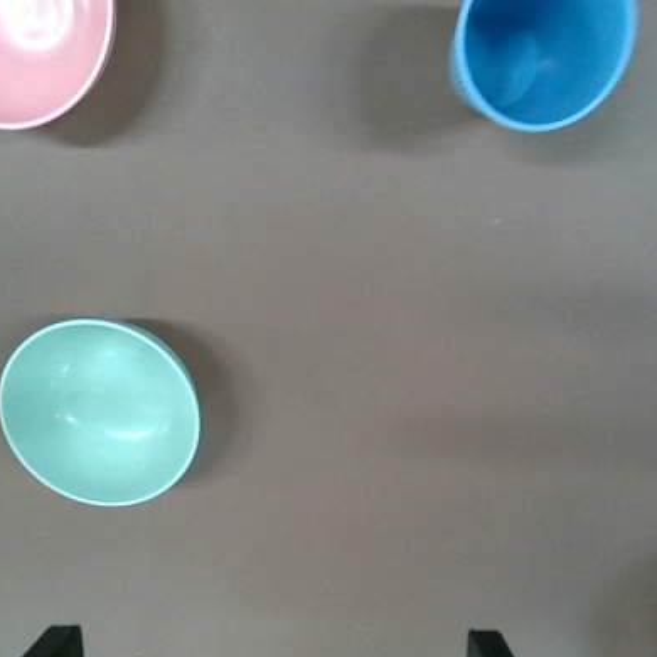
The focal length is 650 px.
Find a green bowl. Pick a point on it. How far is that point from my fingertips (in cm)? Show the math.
Where the fingertips would meet: at (281, 644), depth ≈ 16.4 cm
Green bowl: at (96, 400), depth ≈ 48.5 cm
Ahead = object depth - fingertip depth = 48.5 - 16.4 = 32.1 cm
Right of the fingertips ≈ -15.9 cm
Down from the fingertips ≈ -6.5 cm
Distance = √(ahead² + right² + down²) = √(32.1² + (-15.9)² + (-6.5)²) = 36.4 cm
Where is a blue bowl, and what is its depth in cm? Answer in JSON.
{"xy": [534, 63], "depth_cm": 40.2}
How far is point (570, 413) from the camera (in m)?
0.493
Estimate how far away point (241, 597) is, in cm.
55.8
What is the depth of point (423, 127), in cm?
42.0
